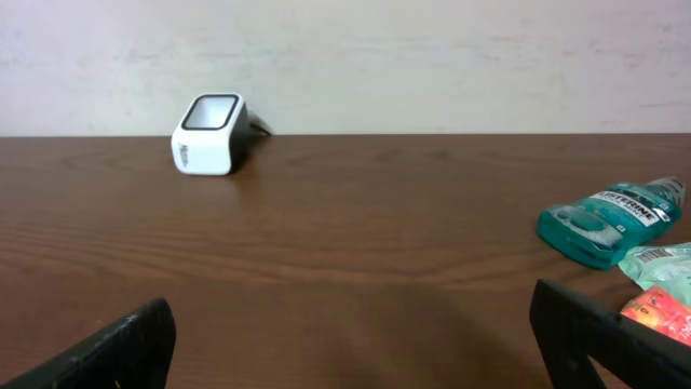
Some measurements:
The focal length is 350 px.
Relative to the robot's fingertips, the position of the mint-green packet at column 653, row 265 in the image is higher.
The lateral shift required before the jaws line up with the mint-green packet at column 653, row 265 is 0.273 meters to the right.
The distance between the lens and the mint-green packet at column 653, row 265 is 0.306 meters.
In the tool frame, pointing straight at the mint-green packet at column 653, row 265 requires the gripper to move down.
